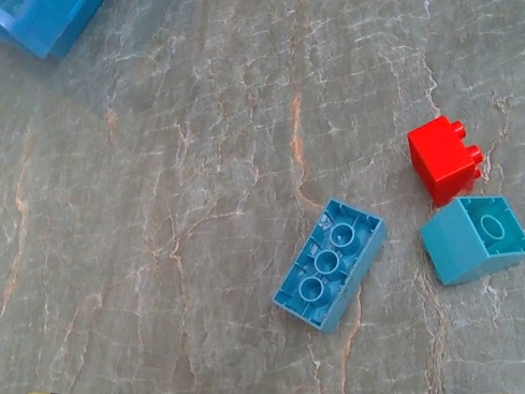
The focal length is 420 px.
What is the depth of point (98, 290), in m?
0.304
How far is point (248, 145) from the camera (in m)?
0.287
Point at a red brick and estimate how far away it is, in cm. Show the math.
Position in the image: (445, 160)
Opposite edges: (427, 122), (464, 189)
Size in pixels = sqrt((464 - 427)**2 + (189 - 122)**2) = 77 px
Actual size ~ 3.8 cm
Depth = focal length * actual size / size in pixels = 420 * 3.8 / 77 = 20.7 cm
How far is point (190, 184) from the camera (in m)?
0.298
